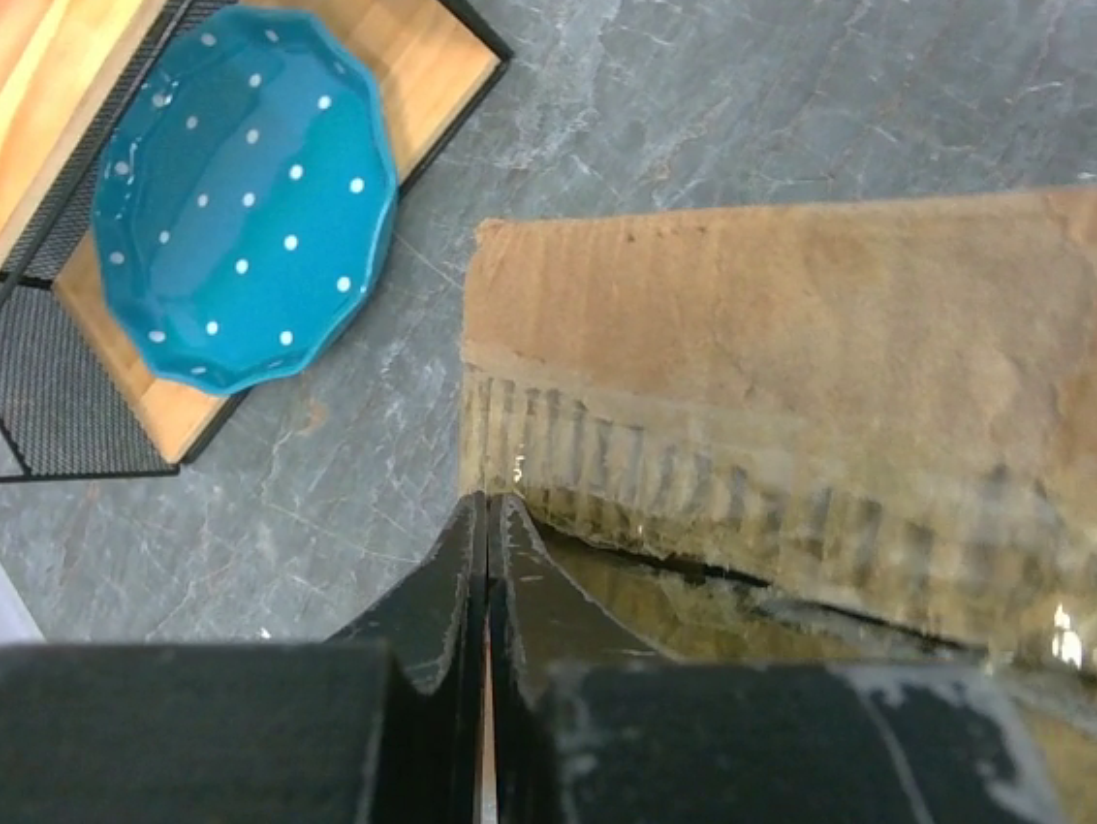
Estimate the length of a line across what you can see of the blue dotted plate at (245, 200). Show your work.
Real size ≈ 19.4 cm
Edge pixels: (207, 390), (283, 10)
Apparent size = √((283 - 207)² + (390 - 10)²) = 388 px
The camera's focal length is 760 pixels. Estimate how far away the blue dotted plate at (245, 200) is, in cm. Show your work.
Depth = focal length × real size / apparent size = 760 × 19.4 / 388 = 38.0 cm
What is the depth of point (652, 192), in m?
0.337
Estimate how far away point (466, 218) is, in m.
0.375
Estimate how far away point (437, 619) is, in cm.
8.7
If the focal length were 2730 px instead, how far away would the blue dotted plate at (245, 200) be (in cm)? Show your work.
Depth = focal length × real size / apparent size = 2730 × 19.4 / 388 = 136.5 cm
